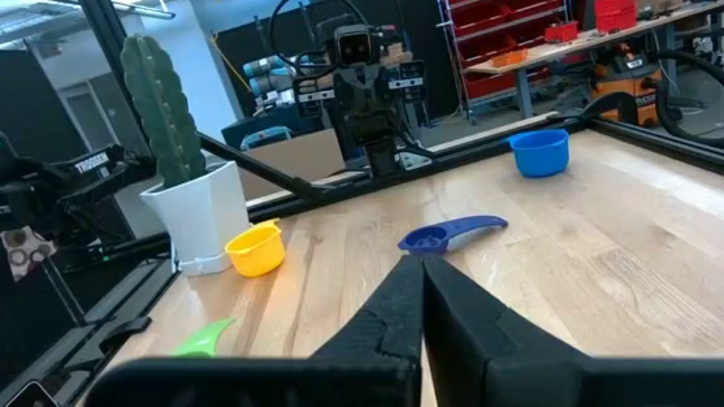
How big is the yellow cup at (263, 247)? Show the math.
Actual span ~ 7.0 cm
Edges: (233, 264), (280, 239)
Apparent span = sqrt((280 - 233)**2 + (264 - 239)**2) = 53 px
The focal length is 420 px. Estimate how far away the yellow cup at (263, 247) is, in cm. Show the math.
Distance = focal length * actual span / apparent span = 420 * 7.0 / 53 = 55.5 cm
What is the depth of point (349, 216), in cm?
67.2
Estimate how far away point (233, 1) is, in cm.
400.1
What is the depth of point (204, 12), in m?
4.03
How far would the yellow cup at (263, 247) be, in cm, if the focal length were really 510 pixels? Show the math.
Distance = focal length * actual span / apparent span = 510 * 7.0 / 53 = 67.4 cm
